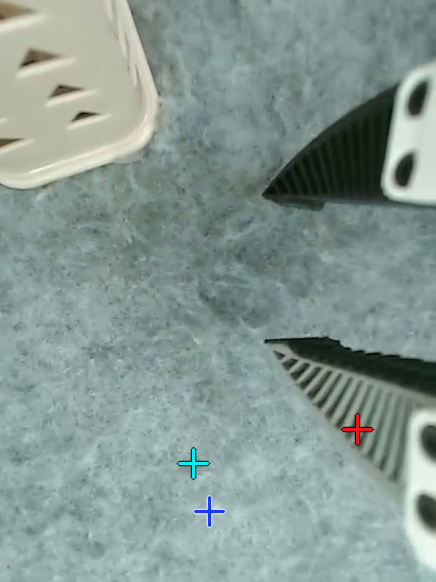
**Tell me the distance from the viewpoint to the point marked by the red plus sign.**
About 9.0 centimetres

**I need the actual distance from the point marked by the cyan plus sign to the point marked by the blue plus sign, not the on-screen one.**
About 2.0 centimetres

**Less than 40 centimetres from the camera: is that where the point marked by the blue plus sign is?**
Yes

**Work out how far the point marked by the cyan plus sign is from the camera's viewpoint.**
About 16.1 centimetres

